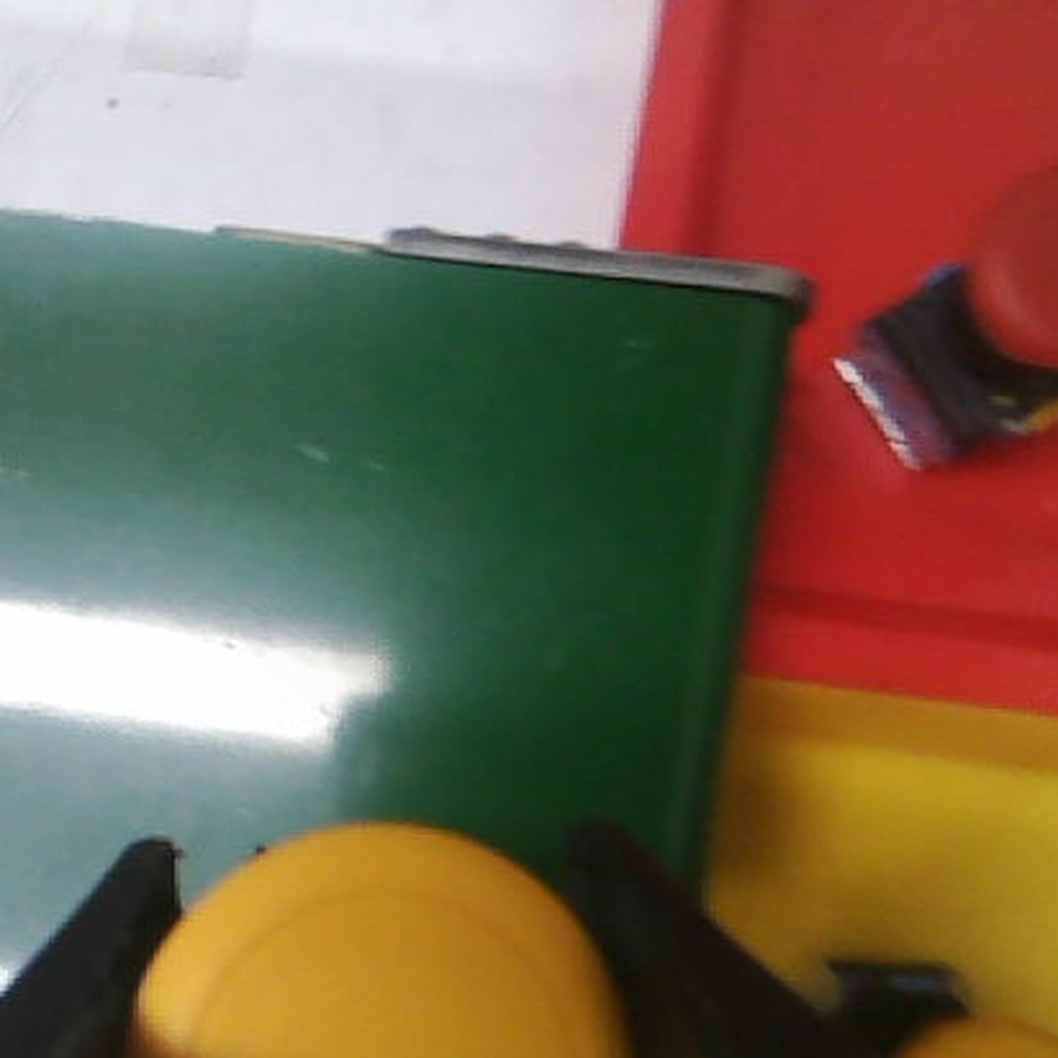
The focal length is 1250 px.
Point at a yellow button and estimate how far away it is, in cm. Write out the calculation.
Position in the image: (378, 1041)
Endpoints: (134, 1028), (620, 1028)
Size in pixels = 620 - 134 = 486 px
Physical size ≈ 3.4 cm
Distance from the camera = focal length * physical size / size in pixels = 1250 * 3.4 / 486 = 8.7 cm
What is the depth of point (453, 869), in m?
0.09
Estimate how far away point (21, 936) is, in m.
0.23
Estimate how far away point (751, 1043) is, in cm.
7.8
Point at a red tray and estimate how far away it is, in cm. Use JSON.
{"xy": [835, 139], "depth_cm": 30.2}
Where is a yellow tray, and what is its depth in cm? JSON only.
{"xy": [1005, 846], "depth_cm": 28.0}
